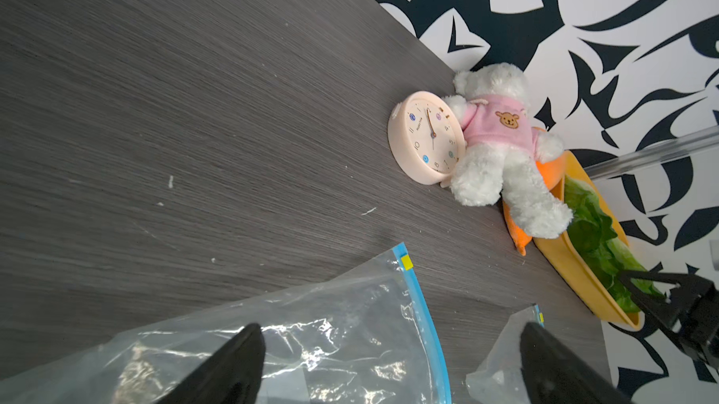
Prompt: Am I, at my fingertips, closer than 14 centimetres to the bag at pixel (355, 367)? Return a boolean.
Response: false

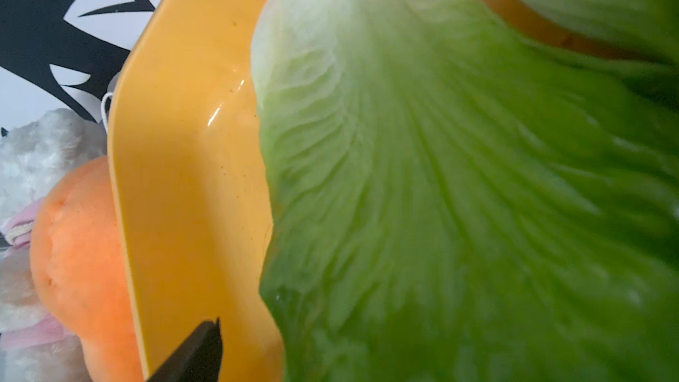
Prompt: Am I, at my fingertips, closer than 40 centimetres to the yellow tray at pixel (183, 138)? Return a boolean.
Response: true

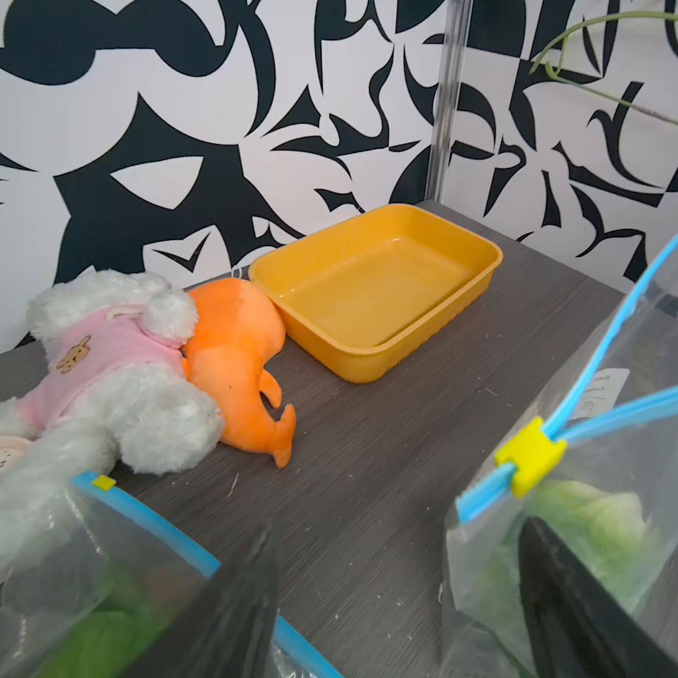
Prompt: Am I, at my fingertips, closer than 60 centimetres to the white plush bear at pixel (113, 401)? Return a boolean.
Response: true

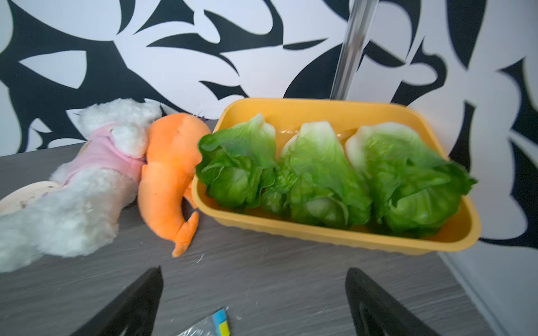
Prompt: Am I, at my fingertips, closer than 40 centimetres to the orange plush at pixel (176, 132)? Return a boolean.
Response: true

